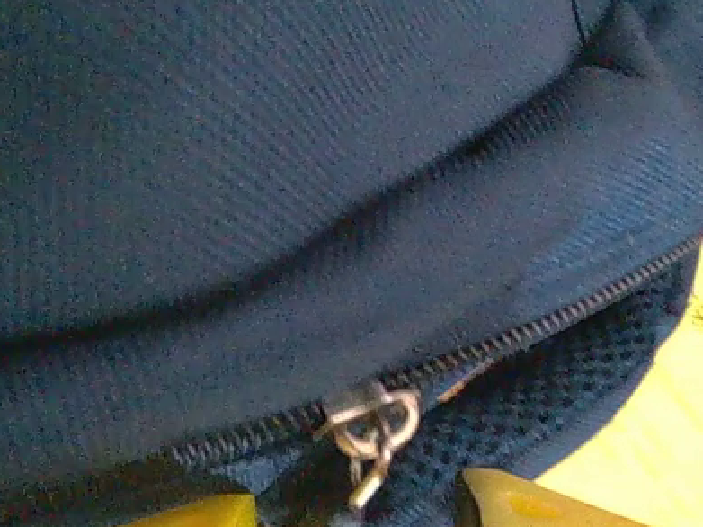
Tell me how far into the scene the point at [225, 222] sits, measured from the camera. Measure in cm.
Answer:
8.4 cm
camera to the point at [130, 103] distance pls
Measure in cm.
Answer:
7.6 cm
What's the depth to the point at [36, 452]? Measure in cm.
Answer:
8.0 cm
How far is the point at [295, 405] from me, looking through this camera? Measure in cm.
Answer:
9.4 cm
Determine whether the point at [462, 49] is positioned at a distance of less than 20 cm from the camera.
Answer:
Yep
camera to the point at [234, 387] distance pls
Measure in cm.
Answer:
8.7 cm
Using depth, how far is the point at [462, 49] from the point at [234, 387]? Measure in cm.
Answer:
5.6 cm
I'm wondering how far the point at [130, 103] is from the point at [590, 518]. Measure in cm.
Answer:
6.8 cm
